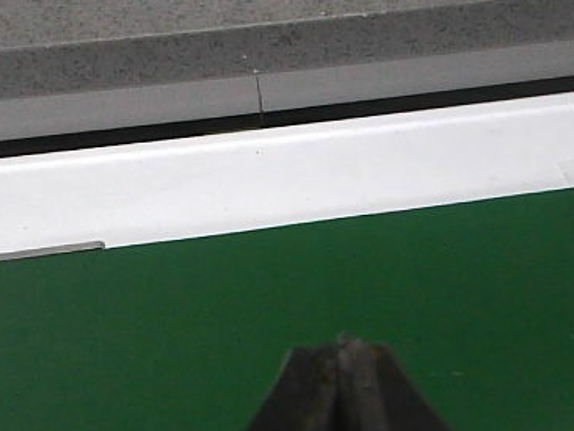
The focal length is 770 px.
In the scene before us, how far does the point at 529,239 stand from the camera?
1.368ft

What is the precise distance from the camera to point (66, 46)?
1.739 feet

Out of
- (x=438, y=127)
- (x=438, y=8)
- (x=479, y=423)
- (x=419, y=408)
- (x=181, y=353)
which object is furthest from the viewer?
(x=438, y=127)

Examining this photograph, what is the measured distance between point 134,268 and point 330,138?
21.8 centimetres

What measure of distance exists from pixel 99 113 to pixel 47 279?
7.70 inches

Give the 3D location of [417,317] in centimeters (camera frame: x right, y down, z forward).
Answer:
(6.7, 5.2, 38.9)

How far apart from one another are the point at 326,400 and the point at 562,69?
562 millimetres

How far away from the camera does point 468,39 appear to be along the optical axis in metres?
0.555

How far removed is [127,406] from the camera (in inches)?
14.56

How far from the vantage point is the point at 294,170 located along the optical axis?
0.568 m

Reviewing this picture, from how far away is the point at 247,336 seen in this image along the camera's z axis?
0.392 metres

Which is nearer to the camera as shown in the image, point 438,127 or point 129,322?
point 129,322

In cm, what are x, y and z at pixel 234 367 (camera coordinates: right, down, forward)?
(-2.6, 7.5, 37.9)

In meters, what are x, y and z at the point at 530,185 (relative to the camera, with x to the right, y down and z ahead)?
(0.173, -0.021, 0.538)

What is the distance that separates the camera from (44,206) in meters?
0.562

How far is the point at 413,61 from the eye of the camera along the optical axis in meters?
0.576

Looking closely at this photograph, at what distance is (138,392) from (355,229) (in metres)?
0.146

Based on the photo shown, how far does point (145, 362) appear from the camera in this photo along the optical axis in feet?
1.266

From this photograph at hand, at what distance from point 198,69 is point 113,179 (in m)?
0.103

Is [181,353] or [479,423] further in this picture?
[181,353]

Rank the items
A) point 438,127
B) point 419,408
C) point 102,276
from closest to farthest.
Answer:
point 419,408 → point 102,276 → point 438,127

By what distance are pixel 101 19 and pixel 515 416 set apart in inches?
15.02

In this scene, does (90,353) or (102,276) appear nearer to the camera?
(90,353)
